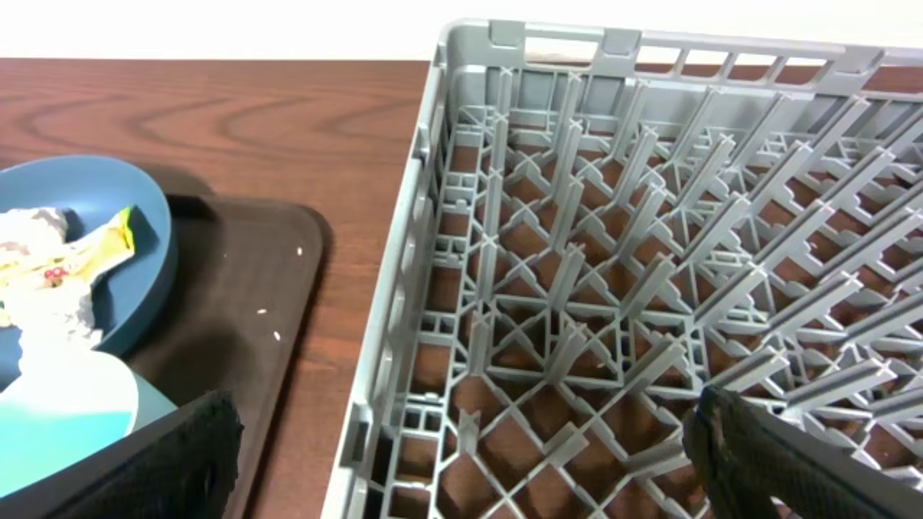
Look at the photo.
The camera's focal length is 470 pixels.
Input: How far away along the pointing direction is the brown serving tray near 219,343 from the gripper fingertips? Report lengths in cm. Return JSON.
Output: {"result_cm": 21.4}
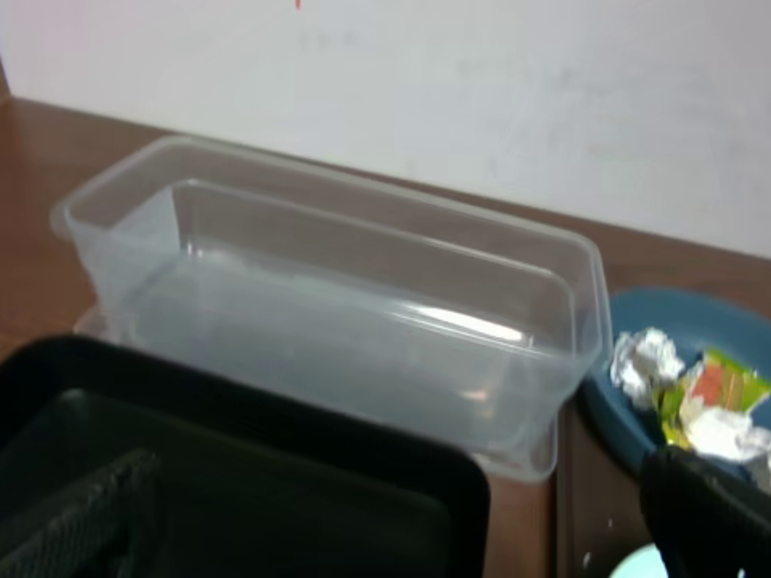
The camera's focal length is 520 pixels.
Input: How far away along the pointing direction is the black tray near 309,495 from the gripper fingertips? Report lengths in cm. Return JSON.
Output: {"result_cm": 14.2}
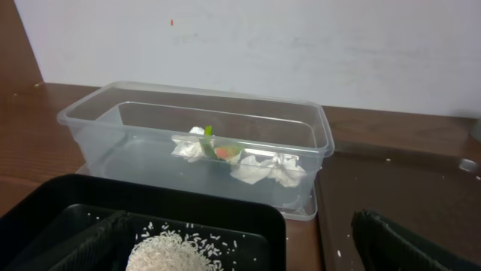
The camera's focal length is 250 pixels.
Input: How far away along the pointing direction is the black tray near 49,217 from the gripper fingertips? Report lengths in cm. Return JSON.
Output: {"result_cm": 13.6}
